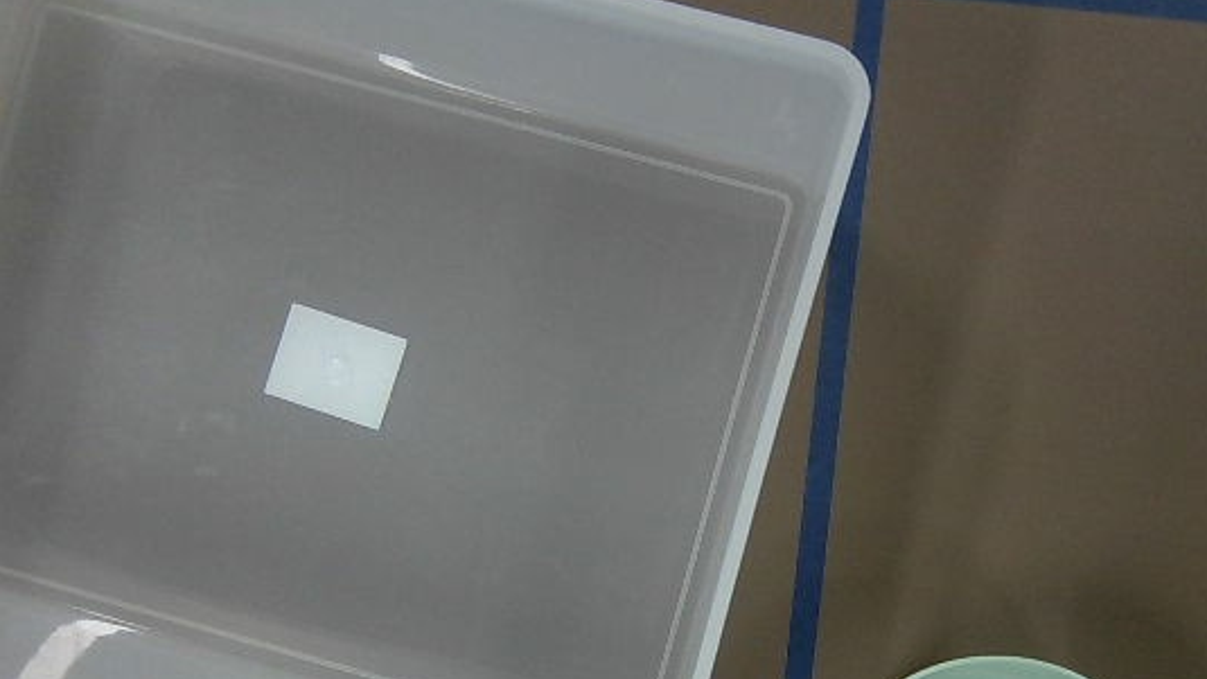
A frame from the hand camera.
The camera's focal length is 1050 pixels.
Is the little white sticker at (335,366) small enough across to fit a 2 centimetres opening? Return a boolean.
false

